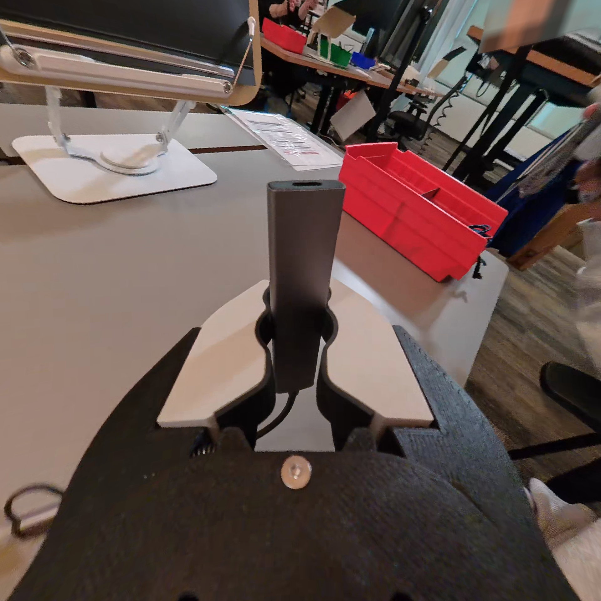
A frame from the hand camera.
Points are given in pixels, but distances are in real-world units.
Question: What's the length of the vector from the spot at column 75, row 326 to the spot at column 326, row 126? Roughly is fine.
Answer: roughly 3.7 m

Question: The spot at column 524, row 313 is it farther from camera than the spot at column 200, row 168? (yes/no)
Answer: yes

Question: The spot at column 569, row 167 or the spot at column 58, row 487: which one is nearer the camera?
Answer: the spot at column 58, row 487

